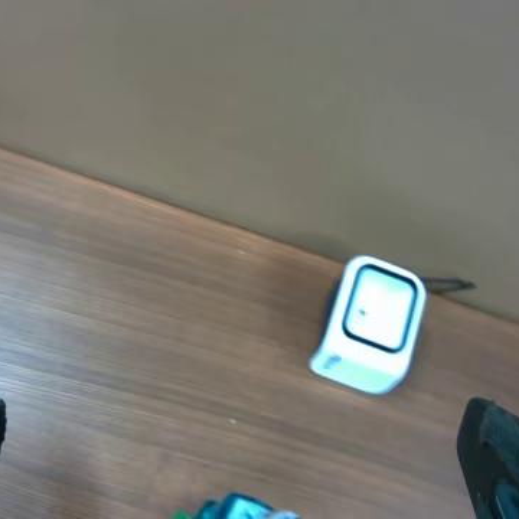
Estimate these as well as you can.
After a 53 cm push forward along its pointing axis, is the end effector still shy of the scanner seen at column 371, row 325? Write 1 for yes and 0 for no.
0
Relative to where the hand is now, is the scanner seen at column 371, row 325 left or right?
right
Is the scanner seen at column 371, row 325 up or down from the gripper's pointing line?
down
